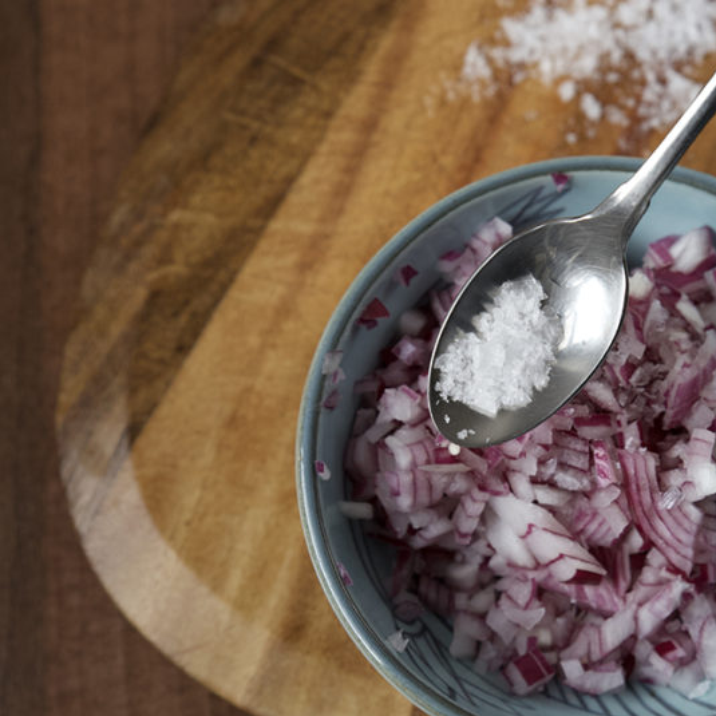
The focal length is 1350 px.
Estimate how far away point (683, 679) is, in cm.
27.4
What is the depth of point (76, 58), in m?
0.317
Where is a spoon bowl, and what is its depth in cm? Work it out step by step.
Position in the image: (574, 305)
Endpoints: (467, 446), (598, 232)
Size in pixels = sqrt((598 - 467)^2 + (446 - 232)^2) = 251 px
Physical size: about 4.9 cm
Depth = focal length * physical size / size in pixels = 1350 * 4.9 / 251 = 26.4 cm
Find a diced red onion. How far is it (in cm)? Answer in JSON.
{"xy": [600, 486], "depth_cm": 26.6}
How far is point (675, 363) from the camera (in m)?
0.269
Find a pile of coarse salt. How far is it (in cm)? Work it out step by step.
Position in the image: (502, 351)
Endpoints: (465, 403), (544, 292)
Size in pixels = sqrt((544 - 465)^2 + (403 - 292)^2) = 136 px
Physical size: about 2.7 cm
Depth = focal length * physical size / size in pixels = 1350 * 2.7 / 136 = 26.8 cm
